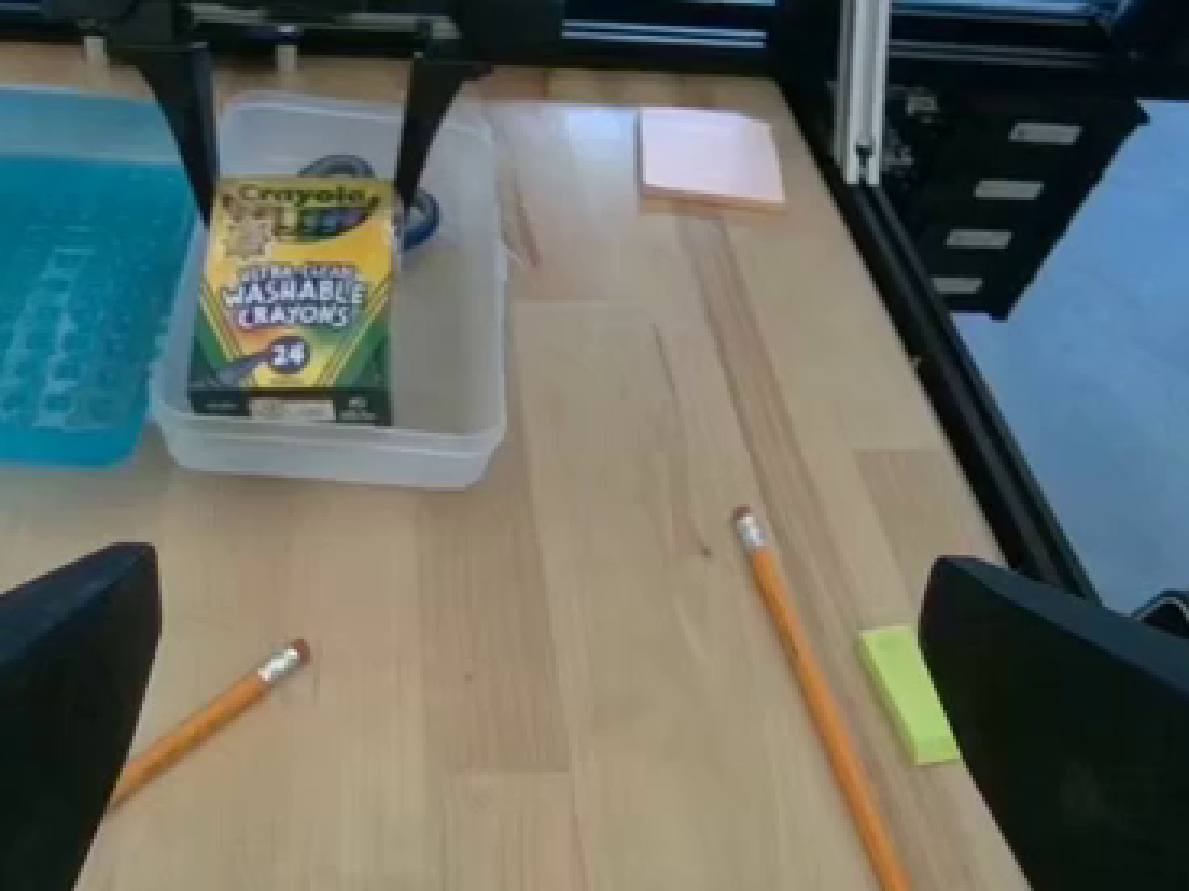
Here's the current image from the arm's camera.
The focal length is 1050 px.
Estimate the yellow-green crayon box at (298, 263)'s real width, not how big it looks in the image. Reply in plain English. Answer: Approximately 6.8 cm.
